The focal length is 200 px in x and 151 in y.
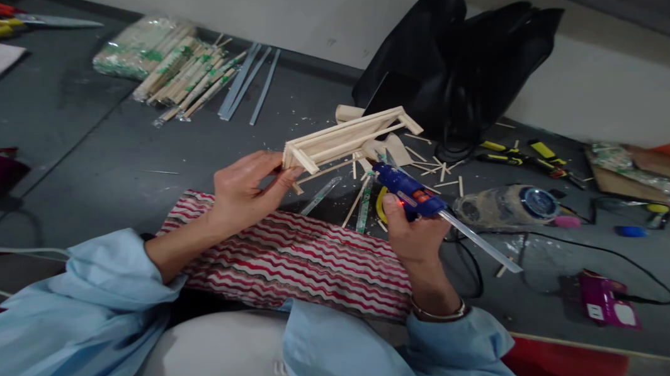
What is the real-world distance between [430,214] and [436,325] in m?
0.212

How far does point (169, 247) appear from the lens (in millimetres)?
191

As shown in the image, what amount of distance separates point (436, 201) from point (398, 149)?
0.261m

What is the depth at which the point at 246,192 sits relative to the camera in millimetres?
176

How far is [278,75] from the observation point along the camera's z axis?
43.5 cm

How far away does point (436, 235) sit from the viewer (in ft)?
0.784

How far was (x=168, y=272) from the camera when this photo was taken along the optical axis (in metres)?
0.202

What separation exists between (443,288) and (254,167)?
0.292 m

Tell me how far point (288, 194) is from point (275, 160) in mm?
160

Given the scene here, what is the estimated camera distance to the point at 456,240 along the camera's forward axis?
0.403m

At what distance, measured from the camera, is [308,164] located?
0.158m

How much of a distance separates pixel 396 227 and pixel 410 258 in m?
0.052

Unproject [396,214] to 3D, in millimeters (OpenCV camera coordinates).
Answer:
(69, 40, 239)

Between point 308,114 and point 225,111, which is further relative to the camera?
point 308,114

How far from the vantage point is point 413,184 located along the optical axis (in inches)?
9.08

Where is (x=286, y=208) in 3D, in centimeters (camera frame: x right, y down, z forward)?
(-8.4, 4.6, 33.0)

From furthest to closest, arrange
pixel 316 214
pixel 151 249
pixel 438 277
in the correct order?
1. pixel 316 214
2. pixel 438 277
3. pixel 151 249

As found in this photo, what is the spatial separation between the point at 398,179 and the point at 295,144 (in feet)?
0.436

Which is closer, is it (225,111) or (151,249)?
(151,249)

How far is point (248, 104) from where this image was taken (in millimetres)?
384

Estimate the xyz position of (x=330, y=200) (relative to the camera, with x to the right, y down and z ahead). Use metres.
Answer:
(-0.010, 0.029, 0.353)

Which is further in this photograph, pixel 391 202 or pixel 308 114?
pixel 308 114

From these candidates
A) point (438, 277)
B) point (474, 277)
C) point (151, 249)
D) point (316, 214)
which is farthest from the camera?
point (474, 277)
